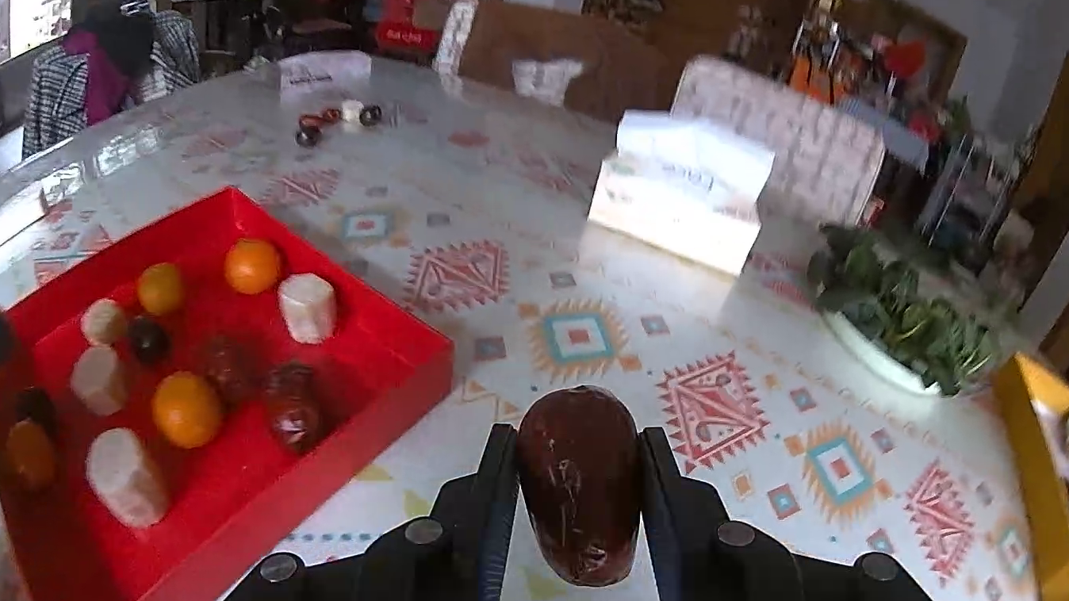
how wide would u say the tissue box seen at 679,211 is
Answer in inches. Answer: about 2.7 inches
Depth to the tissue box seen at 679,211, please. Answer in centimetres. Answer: about 37.5 centimetres
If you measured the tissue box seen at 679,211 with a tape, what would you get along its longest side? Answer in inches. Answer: about 5.3 inches
